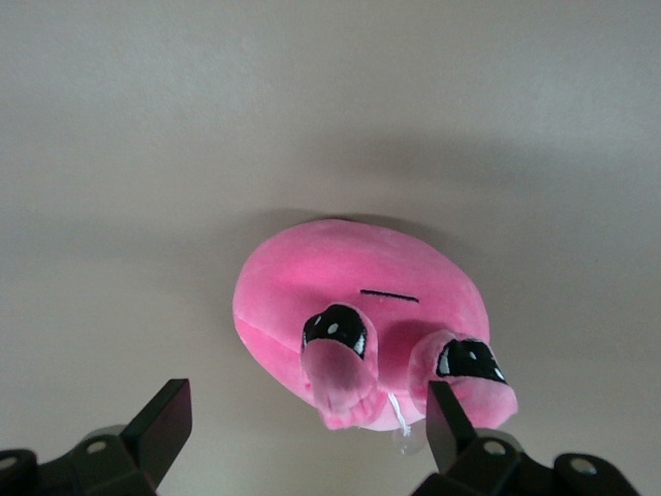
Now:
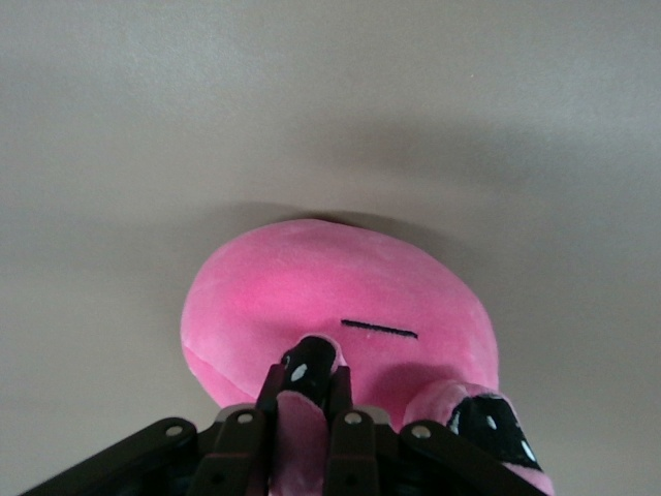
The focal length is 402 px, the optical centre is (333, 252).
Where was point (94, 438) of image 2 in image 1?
hidden
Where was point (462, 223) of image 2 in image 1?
[457, 220]
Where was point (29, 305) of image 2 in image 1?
[98, 301]
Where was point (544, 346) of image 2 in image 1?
[532, 323]
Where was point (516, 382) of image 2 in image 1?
[510, 356]
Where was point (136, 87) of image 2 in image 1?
[192, 119]
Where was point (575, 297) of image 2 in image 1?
[556, 280]
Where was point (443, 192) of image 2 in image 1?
[441, 195]
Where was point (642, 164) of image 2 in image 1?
[603, 167]
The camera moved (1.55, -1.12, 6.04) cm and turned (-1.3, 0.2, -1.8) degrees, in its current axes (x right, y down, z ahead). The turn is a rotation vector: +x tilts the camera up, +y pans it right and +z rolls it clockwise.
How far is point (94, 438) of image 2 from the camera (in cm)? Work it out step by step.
In image 1: hidden, so can't triangulate
Estimated depth ≈ 35.5 cm
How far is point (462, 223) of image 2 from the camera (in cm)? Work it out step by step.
In image 1: (457, 220)
Lens distortion: small
Corrected for the turn = (457, 220) rotated by (1.3, -0.2, 1.8) degrees = (457, 215)
Parallax in y = 215 - 223 = -8 px, too small to triangulate
Estimated depth ≈ 29.0 cm
